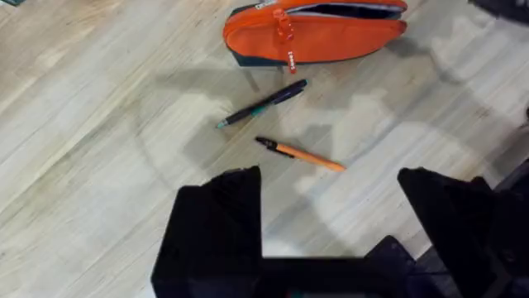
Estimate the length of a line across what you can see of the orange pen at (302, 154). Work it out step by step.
Real size: about 14.2 cm
Edges: (256, 140), (345, 168)
Size in the image = sqrt((345 - 256)^2 + (168 - 140)^2) = 93 px
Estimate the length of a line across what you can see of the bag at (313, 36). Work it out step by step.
Real size: about 21.8 cm
Edges: (222, 36), (397, 36)
Size in the image = 397 - 222 = 175 px
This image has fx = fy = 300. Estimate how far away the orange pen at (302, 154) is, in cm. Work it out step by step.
Depth = focal length * real size / size in the image = 300 * 14.2 / 93 = 45.8 cm
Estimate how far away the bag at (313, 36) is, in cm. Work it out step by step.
Depth = focal length * real size / size in the image = 300 * 21.8 / 175 = 37.4 cm
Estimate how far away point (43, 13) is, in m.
0.39
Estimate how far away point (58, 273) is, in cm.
43.2
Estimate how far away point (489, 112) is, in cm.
48.3
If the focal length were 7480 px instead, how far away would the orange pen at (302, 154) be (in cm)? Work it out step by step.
Depth = focal length * real size / size in the image = 7480 * 14.2 / 93 = 1142.1 cm
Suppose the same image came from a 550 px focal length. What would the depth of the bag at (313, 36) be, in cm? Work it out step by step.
Depth = focal length * real size / size in the image = 550 * 21.8 / 175 = 68.5 cm
